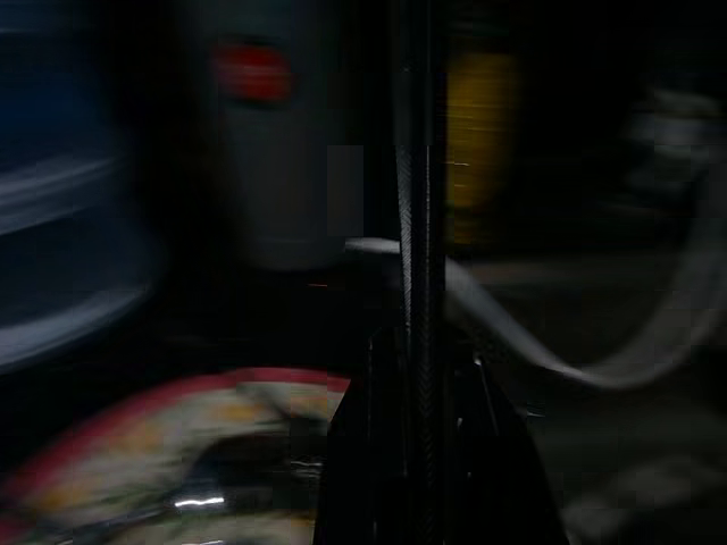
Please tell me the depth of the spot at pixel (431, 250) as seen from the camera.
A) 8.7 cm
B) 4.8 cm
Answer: A
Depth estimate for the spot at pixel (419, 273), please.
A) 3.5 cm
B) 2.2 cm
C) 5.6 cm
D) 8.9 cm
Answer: D
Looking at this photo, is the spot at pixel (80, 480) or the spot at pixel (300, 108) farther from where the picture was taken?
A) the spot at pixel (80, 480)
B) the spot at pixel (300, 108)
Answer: B
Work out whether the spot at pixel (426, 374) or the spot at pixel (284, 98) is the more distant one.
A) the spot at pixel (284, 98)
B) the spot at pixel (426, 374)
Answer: A
